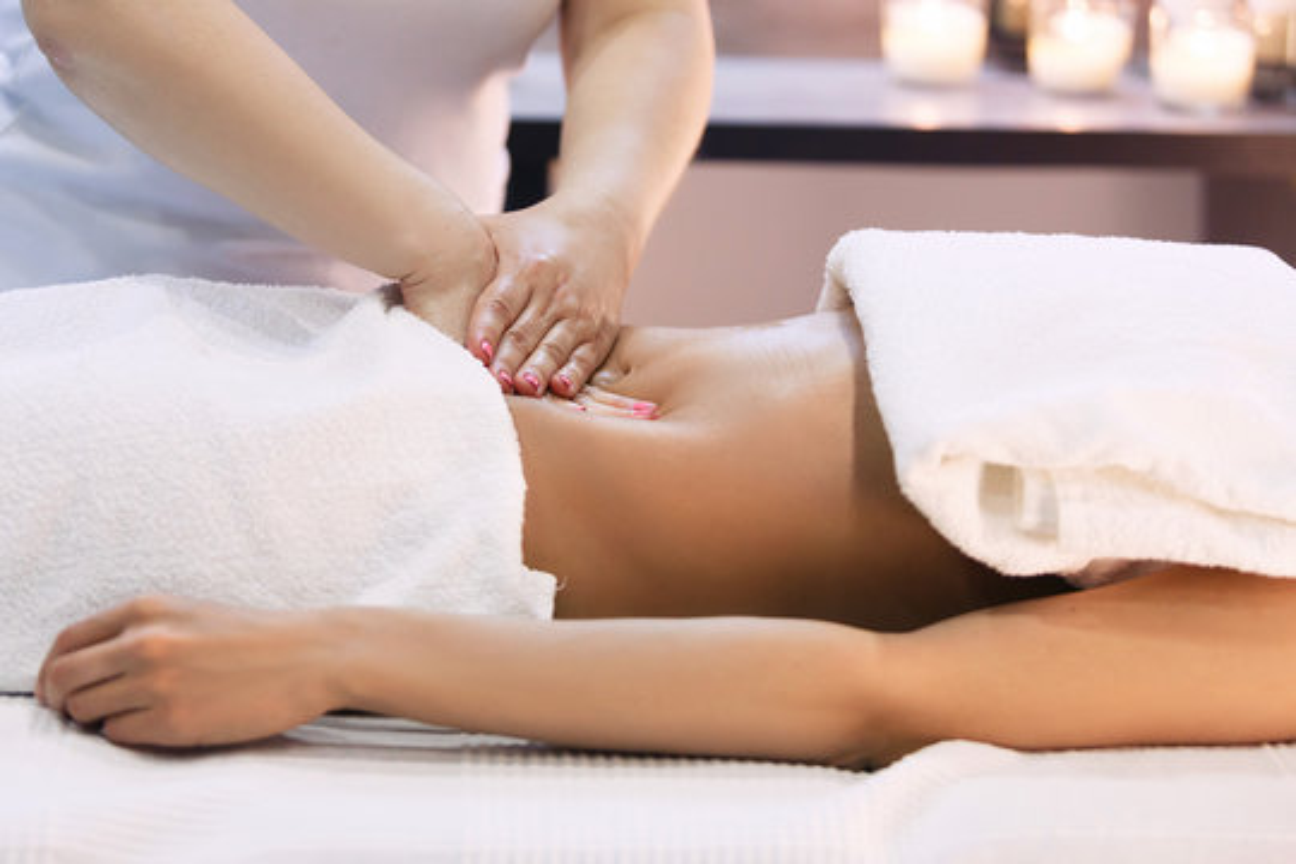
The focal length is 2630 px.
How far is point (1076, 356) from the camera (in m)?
1.127
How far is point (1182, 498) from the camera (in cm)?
108.0
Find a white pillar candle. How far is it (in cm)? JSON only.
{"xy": [1203, 66], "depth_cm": 193.6}
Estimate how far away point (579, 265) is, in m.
1.321
